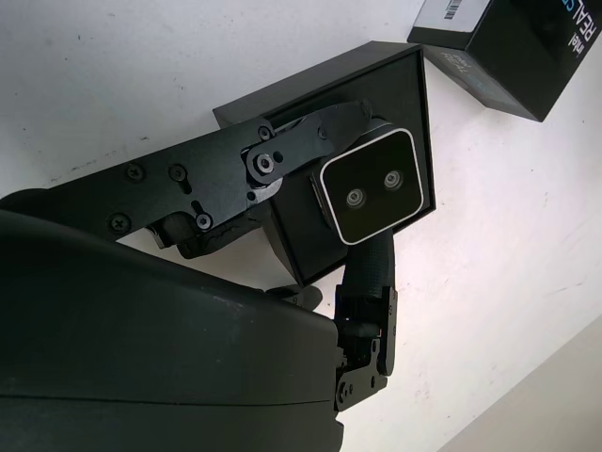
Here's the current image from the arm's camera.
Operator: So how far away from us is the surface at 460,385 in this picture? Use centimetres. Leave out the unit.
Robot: 44.5
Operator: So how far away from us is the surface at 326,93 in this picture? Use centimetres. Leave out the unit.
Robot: 14.0
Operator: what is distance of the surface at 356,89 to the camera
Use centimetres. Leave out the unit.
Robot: 14.4
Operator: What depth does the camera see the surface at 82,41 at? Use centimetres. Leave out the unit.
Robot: 12.6
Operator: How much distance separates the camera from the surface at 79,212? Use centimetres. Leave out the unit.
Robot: 6.9
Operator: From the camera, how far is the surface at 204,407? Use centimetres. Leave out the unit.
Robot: 6.4
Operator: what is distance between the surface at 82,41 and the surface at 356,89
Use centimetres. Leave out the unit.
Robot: 9.9
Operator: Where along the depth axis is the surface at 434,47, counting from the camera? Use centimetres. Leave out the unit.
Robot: 17.3
